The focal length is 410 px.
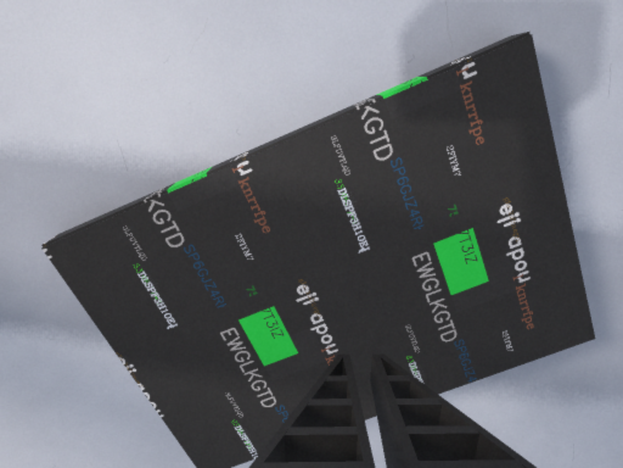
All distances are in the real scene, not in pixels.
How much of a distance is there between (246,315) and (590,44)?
0.522ft

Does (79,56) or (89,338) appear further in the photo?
(89,338)

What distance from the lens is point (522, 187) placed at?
0.487 feet

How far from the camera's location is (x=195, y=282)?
0.514ft

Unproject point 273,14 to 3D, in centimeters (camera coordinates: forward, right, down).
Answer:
(13.9, -1.3, -7.4)

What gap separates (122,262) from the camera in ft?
0.502

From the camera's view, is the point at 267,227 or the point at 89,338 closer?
the point at 267,227

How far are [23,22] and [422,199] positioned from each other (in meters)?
0.148

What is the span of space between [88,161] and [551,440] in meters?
0.248

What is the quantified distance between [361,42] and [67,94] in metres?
0.104

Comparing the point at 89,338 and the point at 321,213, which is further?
the point at 89,338

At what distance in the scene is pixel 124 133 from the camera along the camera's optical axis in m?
0.150

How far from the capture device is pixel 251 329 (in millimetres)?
165

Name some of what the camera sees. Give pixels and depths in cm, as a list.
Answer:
- book (343,256): 15.5 cm

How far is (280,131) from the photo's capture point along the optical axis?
152 millimetres

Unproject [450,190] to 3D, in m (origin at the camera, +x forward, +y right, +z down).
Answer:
(0.148, 0.050, -0.015)

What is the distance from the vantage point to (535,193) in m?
0.149

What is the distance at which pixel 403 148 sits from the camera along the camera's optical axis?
14.2 centimetres
